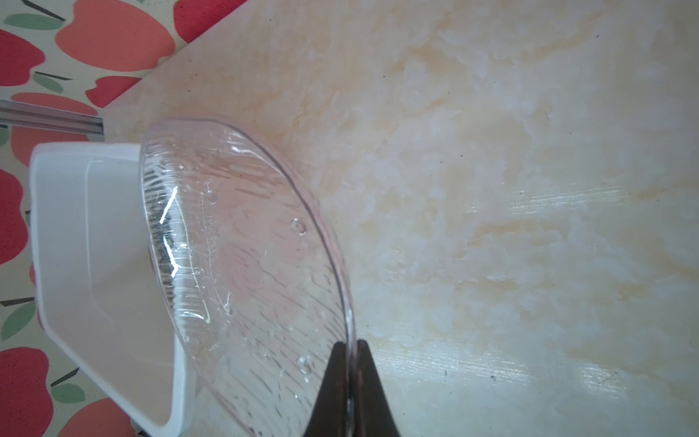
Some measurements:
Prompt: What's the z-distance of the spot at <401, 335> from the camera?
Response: 312mm

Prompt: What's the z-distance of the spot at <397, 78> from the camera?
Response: 284mm

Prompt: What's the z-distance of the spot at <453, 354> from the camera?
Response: 287mm

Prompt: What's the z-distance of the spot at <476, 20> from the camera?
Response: 244mm

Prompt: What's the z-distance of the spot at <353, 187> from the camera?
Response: 322mm

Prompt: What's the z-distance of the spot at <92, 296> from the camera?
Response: 386mm

